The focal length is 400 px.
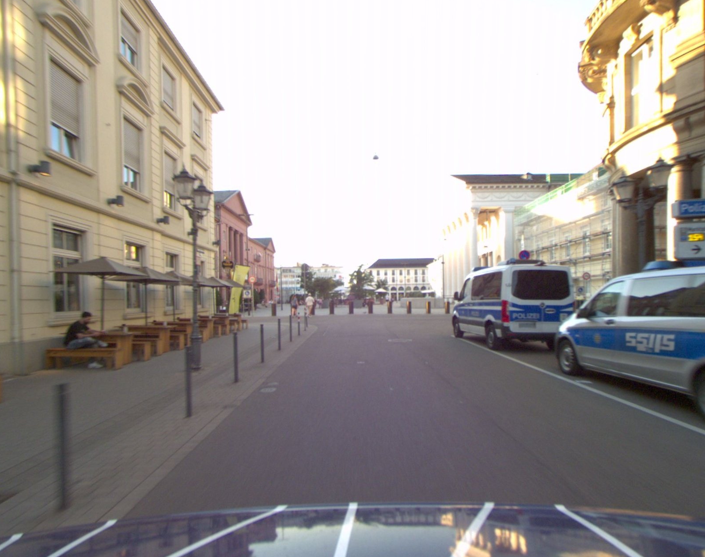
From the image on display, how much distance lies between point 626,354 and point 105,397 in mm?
8474

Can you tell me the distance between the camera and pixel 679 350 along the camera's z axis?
4910mm

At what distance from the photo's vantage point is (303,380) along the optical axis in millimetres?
8019

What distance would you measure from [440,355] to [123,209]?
10.3 meters

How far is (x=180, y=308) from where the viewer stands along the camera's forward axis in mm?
16396

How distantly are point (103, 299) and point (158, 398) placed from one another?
218 inches

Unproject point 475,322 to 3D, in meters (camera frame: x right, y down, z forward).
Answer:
(3.79, 1.38, 12.24)

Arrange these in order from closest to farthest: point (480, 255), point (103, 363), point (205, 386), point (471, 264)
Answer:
1. point (205, 386)
2. point (103, 363)
3. point (471, 264)
4. point (480, 255)

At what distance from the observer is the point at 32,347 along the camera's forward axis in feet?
28.0

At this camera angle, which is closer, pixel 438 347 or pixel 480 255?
pixel 438 347

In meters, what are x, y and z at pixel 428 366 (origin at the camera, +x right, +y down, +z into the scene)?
(1.77, 2.06, 9.18)

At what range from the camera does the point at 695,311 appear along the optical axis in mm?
4777

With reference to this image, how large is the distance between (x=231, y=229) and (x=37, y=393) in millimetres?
66834

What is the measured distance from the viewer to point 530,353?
1132cm

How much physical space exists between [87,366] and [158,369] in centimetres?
145

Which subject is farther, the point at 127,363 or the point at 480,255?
the point at 480,255

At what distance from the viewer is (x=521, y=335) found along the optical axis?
10.1 metres

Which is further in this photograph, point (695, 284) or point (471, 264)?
point (471, 264)

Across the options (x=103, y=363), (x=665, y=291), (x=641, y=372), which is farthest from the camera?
(x=103, y=363)

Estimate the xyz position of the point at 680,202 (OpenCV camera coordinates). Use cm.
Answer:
(1094, -247, 1354)

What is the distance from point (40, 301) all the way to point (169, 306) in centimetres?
686

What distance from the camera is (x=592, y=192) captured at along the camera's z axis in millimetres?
38785

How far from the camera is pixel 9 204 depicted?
8282 mm
